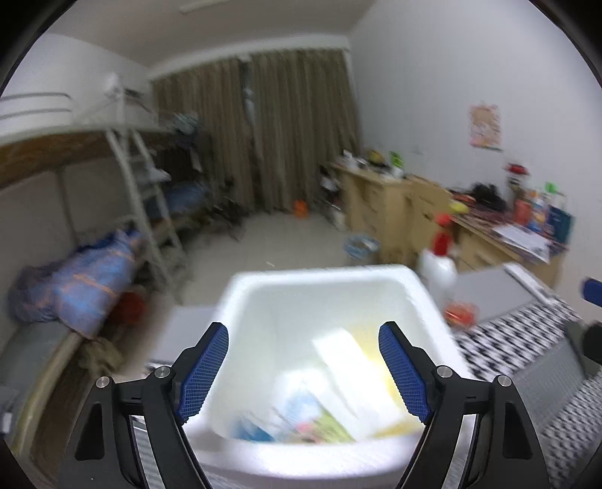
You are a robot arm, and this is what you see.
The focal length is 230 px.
farther object (the spot at (449, 148) | the spot at (313, 311)): spot at (449, 148)
far object the spot at (294, 122) vs the spot at (340, 286): spot at (294, 122)
sensor-to-spot at (172, 297) distance (m): 1.79
